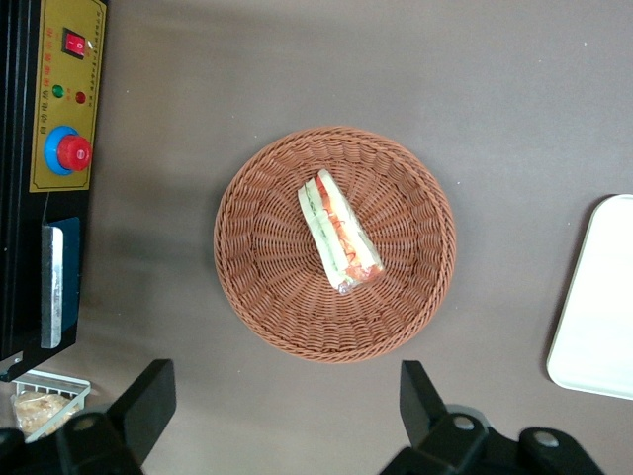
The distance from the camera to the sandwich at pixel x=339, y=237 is 416 mm.
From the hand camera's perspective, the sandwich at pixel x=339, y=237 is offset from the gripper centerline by 16 mm up.
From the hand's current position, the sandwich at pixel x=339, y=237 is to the right.
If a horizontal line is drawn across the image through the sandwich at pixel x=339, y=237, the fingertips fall below it.
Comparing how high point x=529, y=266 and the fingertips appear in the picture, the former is higher.
